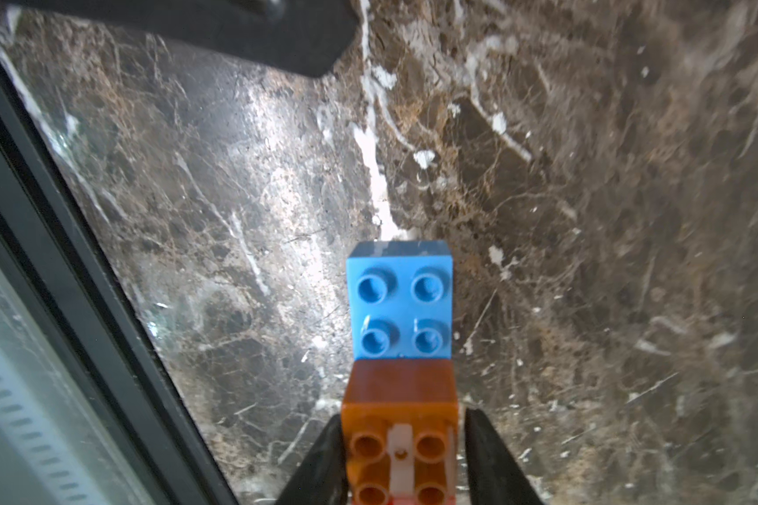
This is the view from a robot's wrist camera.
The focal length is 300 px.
the blue block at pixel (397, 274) in-plane end effector correction: Left by 0.00 metres, up by 0.04 metres
